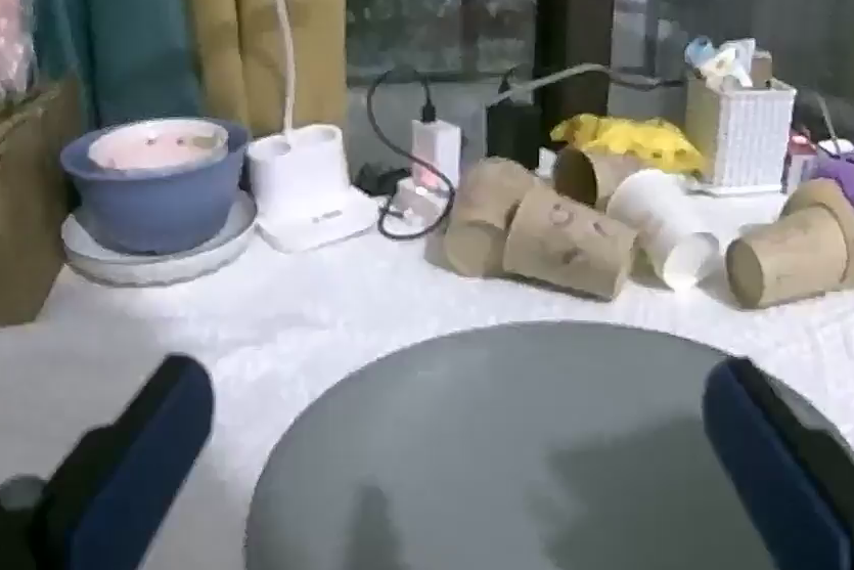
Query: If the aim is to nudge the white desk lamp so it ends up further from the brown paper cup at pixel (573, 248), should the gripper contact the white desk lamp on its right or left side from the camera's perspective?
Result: Right.
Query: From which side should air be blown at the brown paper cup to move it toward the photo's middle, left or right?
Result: Right.
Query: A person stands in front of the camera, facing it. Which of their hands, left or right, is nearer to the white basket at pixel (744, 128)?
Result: Left.
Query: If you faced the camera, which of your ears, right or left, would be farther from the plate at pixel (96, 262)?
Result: Left.
